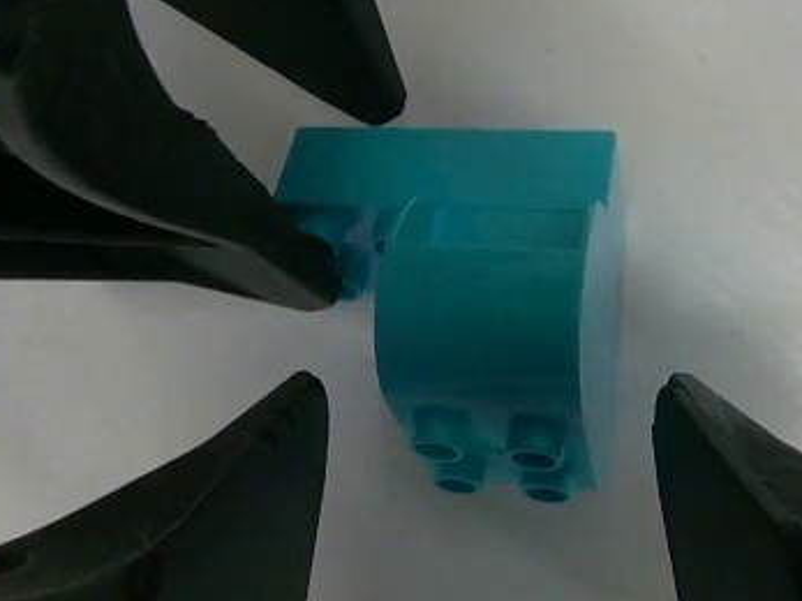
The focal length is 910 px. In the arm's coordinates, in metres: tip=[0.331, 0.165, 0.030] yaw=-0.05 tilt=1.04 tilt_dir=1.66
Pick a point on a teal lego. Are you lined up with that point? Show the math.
Teal lego: pixel (481, 234)
Where the gripper would land if lowered vertically: (489, 400)
Error right in the image: about 0.002 m
Error up in the image: about 0.025 m
Image right, in the arm's axes = (cos(yaw), sin(yaw)) = (cos(-0.05), sin(-0.05)) = (0.999, -0.050)
Image up, in the arm's axes = (-sin(yaw), cos(yaw)) = (0.050, 0.999)
Move = error right * image right + error up * image up = 0.002 * (0.999, -0.050) + 0.025 * (0.050, 0.999) = (0.003, 0.025) m
New position = tip + move = (0.331, 0.165) + (0.003, 0.025) = (0.334, 0.190) m
Distance to move = sqrt(0.003^2 + 0.025^2) = 0.025 m
Lined up (within 0.02 m)? 0.025 >= 0.02, so no
